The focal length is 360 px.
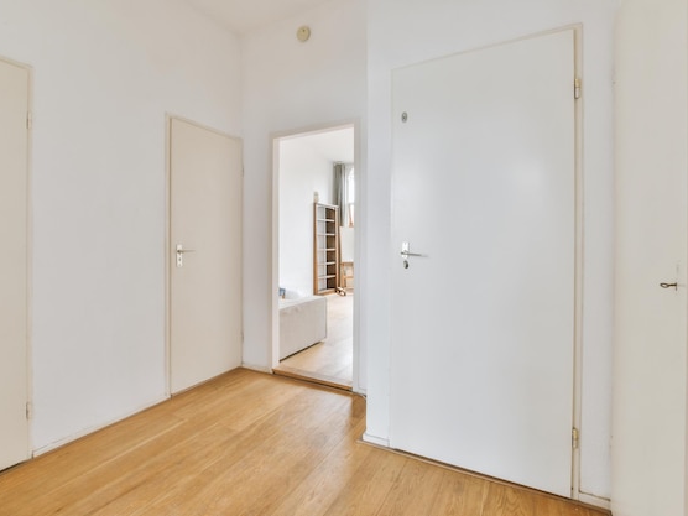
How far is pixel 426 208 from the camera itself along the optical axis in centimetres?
193

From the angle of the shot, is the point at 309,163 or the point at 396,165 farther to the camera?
the point at 309,163

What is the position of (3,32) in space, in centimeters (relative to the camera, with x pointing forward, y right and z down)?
(179, -173, -115)

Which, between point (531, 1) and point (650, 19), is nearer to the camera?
point (650, 19)

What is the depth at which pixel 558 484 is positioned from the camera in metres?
1.65

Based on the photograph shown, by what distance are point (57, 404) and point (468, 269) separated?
7.86ft

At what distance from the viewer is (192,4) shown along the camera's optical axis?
111 inches

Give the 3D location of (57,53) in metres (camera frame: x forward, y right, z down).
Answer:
(2.01, -1.63, -1.16)

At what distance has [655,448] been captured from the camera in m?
1.10

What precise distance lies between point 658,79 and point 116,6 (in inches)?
115

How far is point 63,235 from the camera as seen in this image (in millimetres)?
2051

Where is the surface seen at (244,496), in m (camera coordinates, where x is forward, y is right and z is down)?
(1.64, -0.46, 1.09)

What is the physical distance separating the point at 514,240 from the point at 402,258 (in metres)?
0.56

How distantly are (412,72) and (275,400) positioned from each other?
2.35m

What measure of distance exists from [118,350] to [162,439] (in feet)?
2.18

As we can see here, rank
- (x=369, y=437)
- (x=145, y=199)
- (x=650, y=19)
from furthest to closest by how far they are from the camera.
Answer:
1. (x=145, y=199)
2. (x=369, y=437)
3. (x=650, y=19)

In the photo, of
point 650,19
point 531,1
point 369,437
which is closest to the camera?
point 650,19

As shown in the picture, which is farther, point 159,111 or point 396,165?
point 159,111

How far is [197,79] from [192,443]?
2.66m

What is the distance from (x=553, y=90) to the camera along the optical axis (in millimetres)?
1637

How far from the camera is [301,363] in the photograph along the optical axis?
11.3ft

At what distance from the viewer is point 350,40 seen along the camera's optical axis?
110 inches

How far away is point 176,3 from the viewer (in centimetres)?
270
